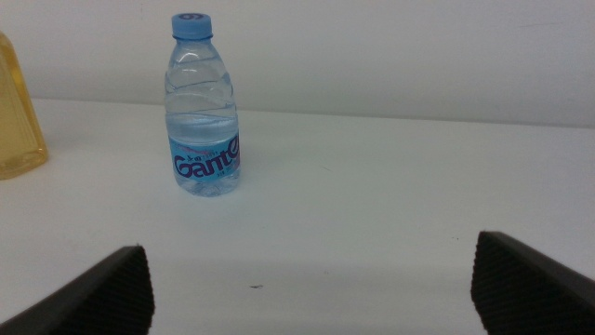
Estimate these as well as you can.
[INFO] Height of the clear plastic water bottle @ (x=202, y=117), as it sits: 160 mm
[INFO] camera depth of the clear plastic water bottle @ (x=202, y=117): 368 mm
